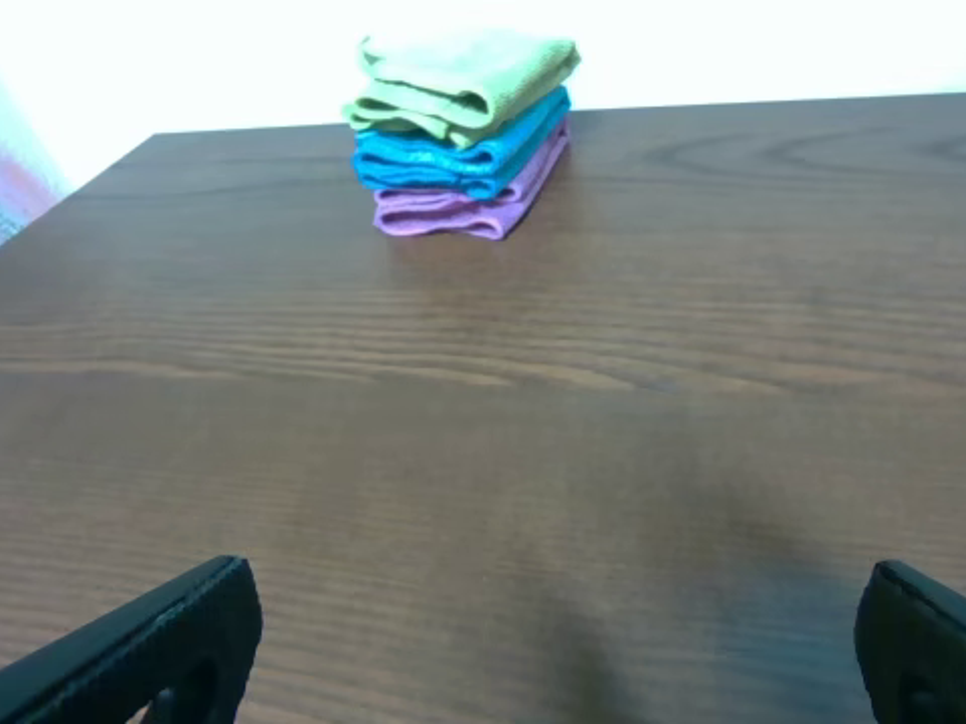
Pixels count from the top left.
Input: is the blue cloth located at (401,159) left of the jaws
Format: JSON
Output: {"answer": true}
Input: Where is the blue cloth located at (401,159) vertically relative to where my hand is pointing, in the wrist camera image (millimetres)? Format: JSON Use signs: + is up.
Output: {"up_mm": 5}
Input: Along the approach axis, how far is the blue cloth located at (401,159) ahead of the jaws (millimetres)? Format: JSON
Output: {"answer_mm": 367}
